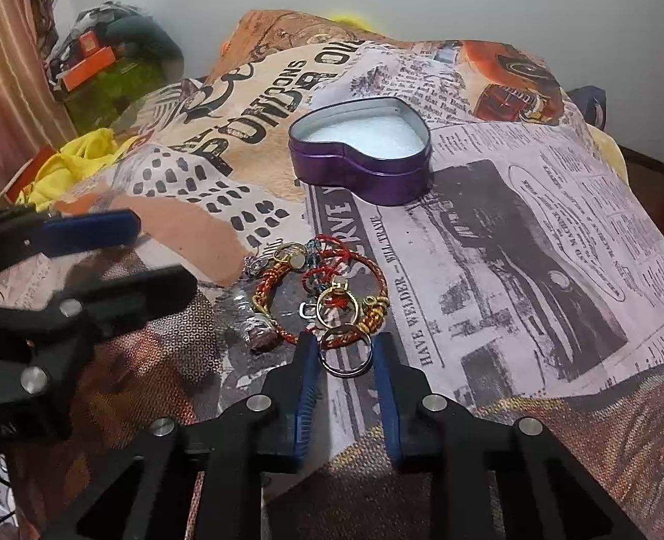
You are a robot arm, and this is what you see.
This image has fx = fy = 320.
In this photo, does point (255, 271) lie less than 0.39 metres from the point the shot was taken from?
Yes.
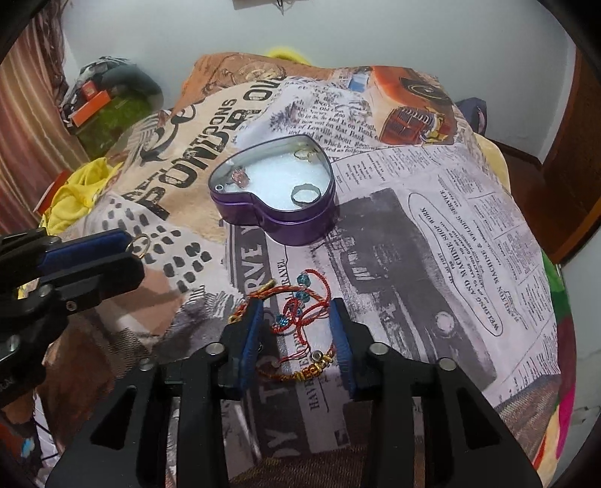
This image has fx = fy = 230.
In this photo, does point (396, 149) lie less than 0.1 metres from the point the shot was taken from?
No.
